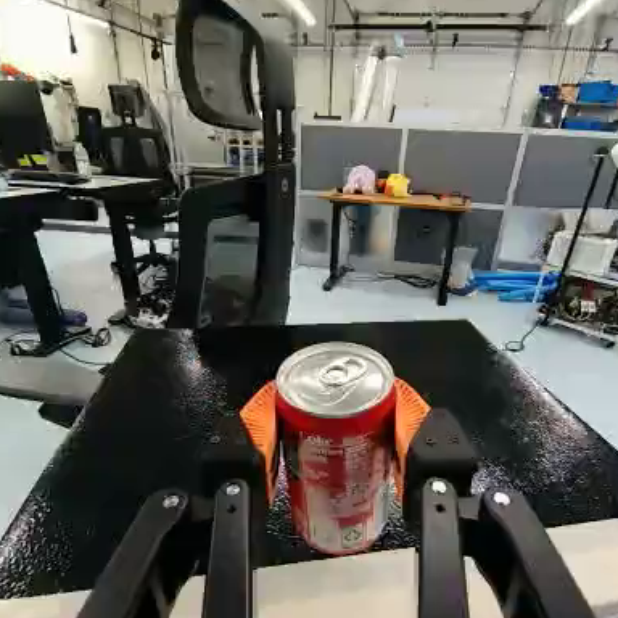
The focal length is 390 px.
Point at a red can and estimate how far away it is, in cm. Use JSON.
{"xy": [337, 387], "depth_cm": 17.0}
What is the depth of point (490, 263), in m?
3.225
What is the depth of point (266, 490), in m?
0.144
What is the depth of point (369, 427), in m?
0.163
